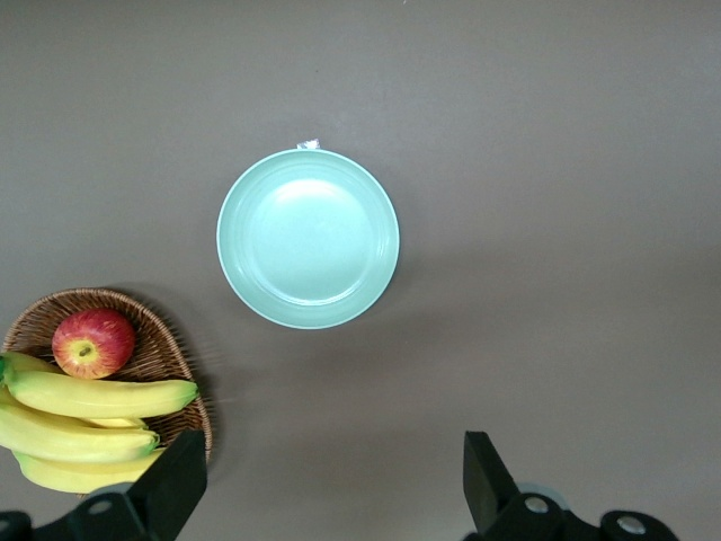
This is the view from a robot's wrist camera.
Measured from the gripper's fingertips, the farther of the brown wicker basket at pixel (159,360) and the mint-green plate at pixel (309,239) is the brown wicker basket.
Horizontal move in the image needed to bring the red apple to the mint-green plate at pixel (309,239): right.
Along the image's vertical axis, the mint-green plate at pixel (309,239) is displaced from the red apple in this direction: up.
